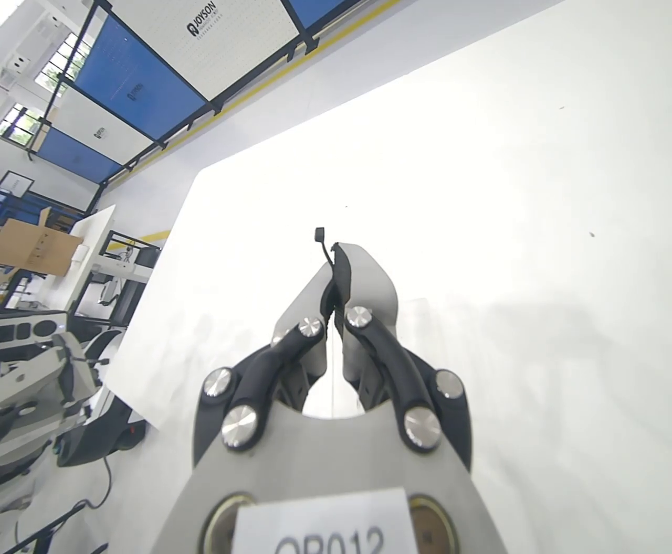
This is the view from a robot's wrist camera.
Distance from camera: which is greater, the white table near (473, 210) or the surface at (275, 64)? the surface at (275, 64)
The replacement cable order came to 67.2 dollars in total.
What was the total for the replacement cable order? 67.2 dollars
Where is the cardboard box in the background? The cardboard box is on a white table at the left.
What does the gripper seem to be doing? Holding a thin black cable-like item
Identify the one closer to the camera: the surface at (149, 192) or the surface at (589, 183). the surface at (589, 183)
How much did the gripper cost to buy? The photo can't tell us what the gripper cost.
